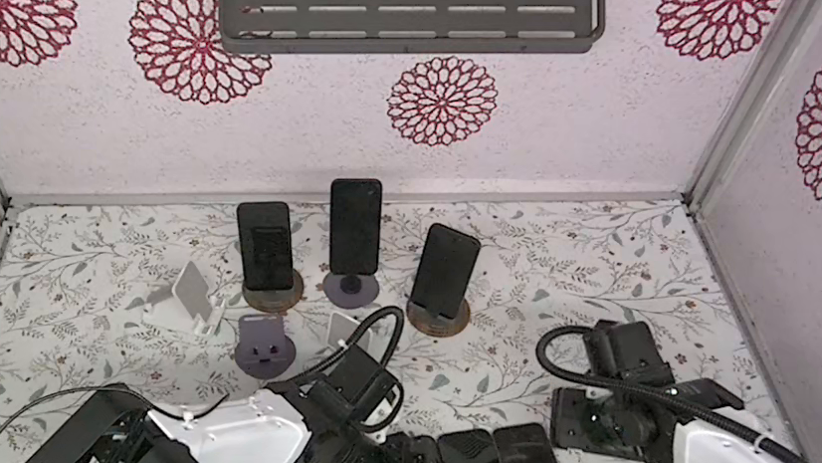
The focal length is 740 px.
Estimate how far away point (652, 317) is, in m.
1.095
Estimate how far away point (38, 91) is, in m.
1.119
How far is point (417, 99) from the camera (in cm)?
114.7
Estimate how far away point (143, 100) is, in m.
1.139
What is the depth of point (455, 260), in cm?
95.5
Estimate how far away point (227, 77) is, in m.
1.107
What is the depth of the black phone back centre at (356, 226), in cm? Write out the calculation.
Physical span ≈ 14.2 cm
Endpoints: (356, 177), (356, 274)
Span in pixels = 274 - 177 = 97 px
Distance from the camera = focal length × physical span / span in pixels = 740 × 14.2 / 97 = 108.3 cm
